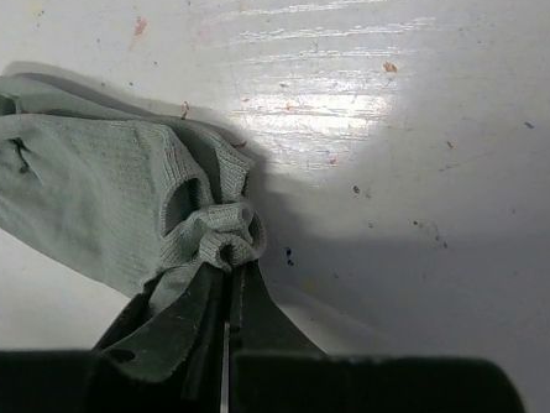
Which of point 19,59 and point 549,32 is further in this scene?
point 19,59

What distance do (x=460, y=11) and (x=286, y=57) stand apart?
0.040m

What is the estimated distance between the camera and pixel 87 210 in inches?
7.00

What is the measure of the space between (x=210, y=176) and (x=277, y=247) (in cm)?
2.9

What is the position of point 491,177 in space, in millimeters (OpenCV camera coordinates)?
(46, -6, 105)

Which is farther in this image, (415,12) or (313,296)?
(313,296)

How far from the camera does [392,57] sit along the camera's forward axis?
0.343 ft

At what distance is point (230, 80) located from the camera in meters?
0.128

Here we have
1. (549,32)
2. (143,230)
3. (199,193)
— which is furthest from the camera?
(143,230)

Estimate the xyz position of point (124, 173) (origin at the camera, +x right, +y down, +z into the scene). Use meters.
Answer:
(-0.049, -0.011, 0.154)

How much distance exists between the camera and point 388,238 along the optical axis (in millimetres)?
125

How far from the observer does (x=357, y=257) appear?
0.133 meters

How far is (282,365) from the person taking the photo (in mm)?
33

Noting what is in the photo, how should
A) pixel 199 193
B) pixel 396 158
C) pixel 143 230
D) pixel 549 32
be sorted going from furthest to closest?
pixel 143 230, pixel 199 193, pixel 396 158, pixel 549 32

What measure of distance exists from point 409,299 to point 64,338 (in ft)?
0.668

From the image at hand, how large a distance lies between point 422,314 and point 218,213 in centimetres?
6.1

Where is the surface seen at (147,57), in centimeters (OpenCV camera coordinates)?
(-3.7, -4.3, 13.9)

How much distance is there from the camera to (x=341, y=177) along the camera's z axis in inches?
4.89

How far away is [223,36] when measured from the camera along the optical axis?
123 millimetres

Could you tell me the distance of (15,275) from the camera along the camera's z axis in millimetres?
255

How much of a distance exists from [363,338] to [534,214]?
62mm

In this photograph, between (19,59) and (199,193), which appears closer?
(199,193)

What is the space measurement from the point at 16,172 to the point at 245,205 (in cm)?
10.8
